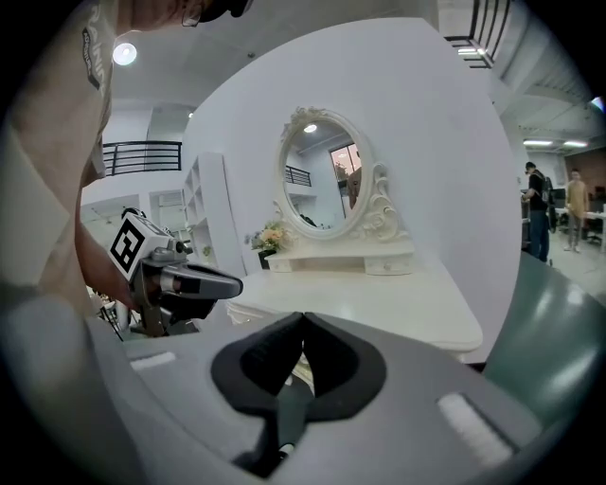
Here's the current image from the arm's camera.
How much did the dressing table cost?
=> Can't tell from the photo
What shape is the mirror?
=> The mirror is oval.
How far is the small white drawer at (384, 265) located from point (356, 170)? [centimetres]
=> Around 43.2 cm.
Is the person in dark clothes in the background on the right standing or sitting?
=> Standing
